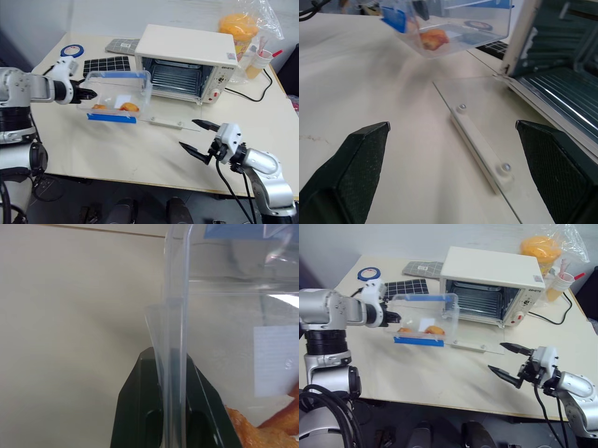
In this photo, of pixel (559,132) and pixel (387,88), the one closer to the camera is pixel (559,132).
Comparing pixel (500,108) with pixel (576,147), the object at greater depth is pixel (500,108).
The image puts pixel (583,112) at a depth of 28 cm.
